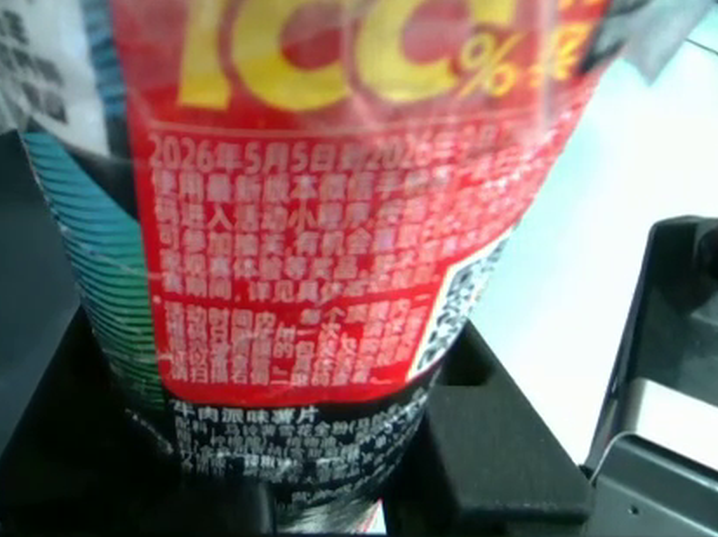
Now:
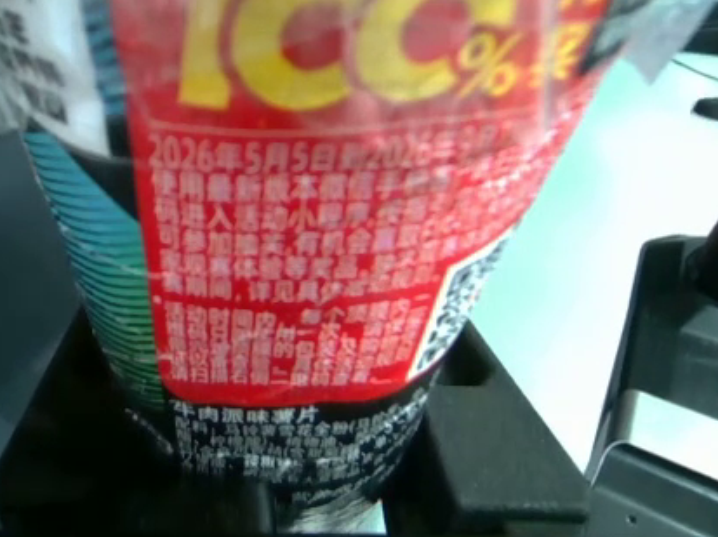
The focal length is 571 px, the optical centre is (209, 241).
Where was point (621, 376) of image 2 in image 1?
[627, 365]
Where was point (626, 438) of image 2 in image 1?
[632, 429]
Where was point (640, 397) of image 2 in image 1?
[648, 385]
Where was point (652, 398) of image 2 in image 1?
[660, 387]
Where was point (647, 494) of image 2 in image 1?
[650, 484]
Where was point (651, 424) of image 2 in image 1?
[657, 414]
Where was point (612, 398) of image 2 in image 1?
[618, 388]
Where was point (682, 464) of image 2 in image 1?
[689, 456]
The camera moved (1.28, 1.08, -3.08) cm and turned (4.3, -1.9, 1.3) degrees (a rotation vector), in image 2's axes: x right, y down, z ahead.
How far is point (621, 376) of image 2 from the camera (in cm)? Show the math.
Match in image 1: (627, 365)
Lens distortion: small
Corrected for the turn = (627, 365) rotated by (-4.3, 1.9, -1.3) degrees = (669, 404)
Shift in x = 669 - 621 = 48 px
Pixels from centre = 669 - 209 = 460 px
Depth = (focal length × move right - pixels from centre × move ahead) / shift = (571 × 1.28 - 460 × (-3.08)) / 48 = (730.88 - (-1416.8)) / 48 = 2147.68 / 48 = 44.7 cm
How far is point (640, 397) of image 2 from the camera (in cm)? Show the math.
Match in image 1: (648, 385)
Lens distortion: small
Corrected for the turn = (648, 385) rotated by (-4.3, 1.9, -1.3) degrees = (693, 425)
Shift in x = 693 - 640 = 53 px
Pixels from centre = 693 - 209 = 484 px
Depth = (focal length × move right - pixels from centre × move ahead) / shift = (571 × 1.28 - 484 × (-3.08)) / 53 = (730.88 - (-1490.72)) / 53 = 2221.6 / 53 = 41.9 cm
